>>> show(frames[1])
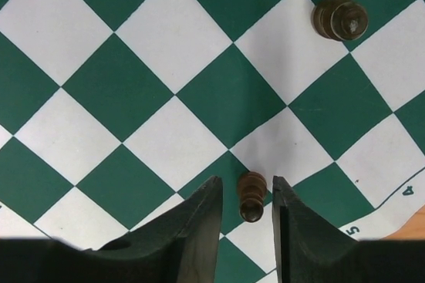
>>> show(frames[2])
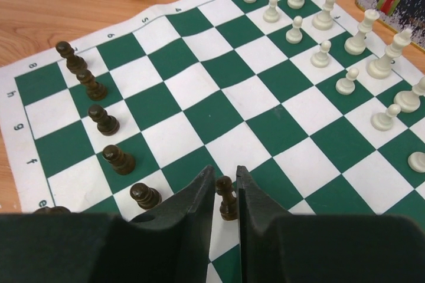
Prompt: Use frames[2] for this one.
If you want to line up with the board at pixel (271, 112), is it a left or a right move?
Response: I'm going with right.

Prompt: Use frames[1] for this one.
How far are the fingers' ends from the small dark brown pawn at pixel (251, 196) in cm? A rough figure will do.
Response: That's about 1 cm.

